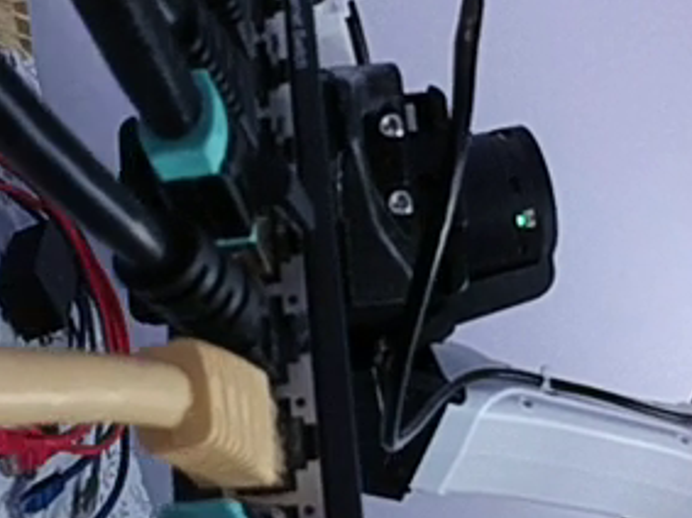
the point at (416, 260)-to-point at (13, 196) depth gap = 0.301 m
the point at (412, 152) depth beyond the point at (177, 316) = 0.143 m
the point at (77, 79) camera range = 0.752 m
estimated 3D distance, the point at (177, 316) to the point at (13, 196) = 0.484 m
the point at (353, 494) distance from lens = 0.104 m
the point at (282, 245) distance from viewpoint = 0.112 m
